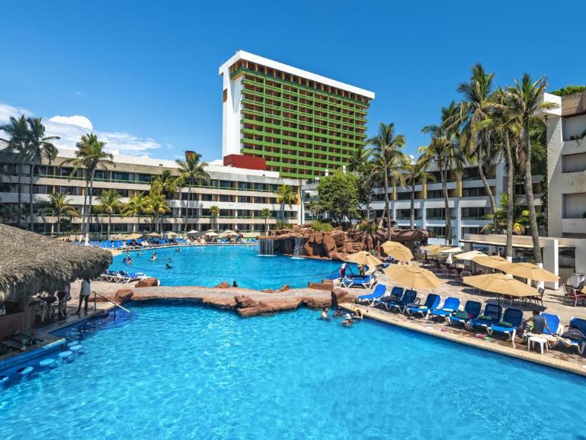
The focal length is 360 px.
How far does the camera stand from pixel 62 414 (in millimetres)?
9894

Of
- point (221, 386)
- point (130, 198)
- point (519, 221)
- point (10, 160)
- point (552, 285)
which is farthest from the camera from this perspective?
point (130, 198)

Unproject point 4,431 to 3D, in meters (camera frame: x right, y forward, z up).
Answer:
(-7.37, 9.01, -5.40)

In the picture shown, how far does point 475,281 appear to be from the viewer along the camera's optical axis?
53.3 ft

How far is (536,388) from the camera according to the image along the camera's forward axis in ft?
38.3

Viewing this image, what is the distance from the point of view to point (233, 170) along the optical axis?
3088 inches

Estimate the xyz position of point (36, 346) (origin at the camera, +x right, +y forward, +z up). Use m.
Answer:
(-9.75, 13.40, -4.79)

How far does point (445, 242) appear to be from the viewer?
166 ft

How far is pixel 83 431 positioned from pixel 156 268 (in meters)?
30.1

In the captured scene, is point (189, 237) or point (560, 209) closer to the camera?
point (560, 209)

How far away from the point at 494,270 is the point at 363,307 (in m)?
12.0

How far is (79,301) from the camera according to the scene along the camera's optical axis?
18.5 meters

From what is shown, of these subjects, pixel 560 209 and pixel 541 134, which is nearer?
pixel 560 209

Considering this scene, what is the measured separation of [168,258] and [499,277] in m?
38.5

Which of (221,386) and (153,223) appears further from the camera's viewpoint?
(153,223)

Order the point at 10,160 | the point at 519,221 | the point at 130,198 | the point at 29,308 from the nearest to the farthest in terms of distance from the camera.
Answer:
the point at 29,308
the point at 519,221
the point at 10,160
the point at 130,198

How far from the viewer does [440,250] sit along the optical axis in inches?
1255

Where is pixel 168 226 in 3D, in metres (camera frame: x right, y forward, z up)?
(-24.53, 69.70, -1.19)

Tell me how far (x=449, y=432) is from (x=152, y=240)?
5685 cm

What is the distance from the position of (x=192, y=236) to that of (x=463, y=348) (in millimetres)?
58643

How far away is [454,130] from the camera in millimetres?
36413

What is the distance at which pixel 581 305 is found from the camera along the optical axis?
1955cm

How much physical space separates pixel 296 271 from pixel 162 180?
3912 cm
